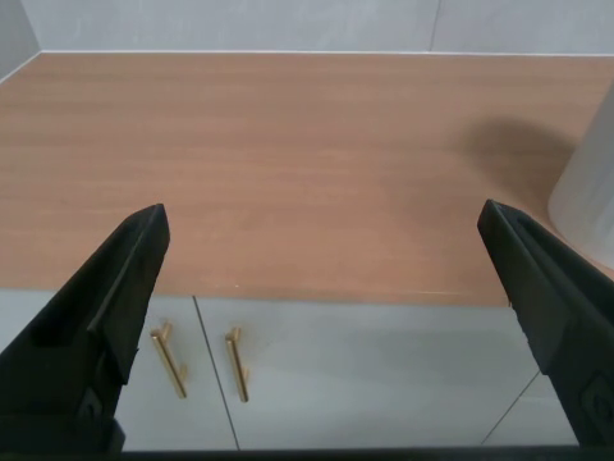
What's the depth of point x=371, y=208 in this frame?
0.473 meters
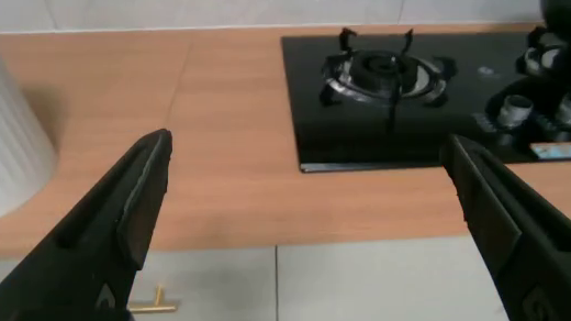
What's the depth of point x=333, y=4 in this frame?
0.790 meters
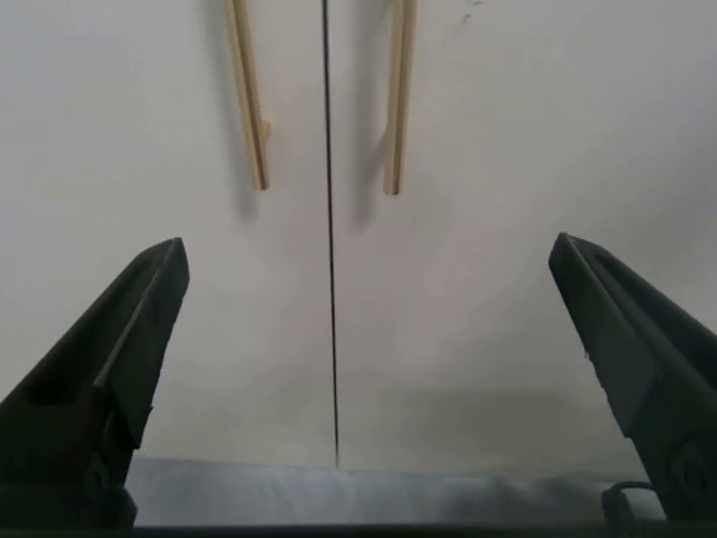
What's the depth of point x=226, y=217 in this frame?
0.298 meters
